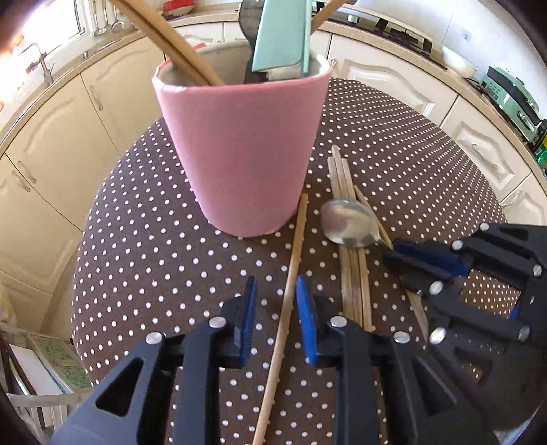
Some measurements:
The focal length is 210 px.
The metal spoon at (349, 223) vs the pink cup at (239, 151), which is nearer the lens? the pink cup
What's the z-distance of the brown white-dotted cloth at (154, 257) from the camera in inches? around 5.4 inches
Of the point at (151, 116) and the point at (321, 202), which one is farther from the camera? the point at (151, 116)
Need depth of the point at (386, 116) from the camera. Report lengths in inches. around 9.8 inches
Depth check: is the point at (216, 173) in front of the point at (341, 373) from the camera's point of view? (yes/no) no
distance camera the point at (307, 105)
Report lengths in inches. around 2.8 inches
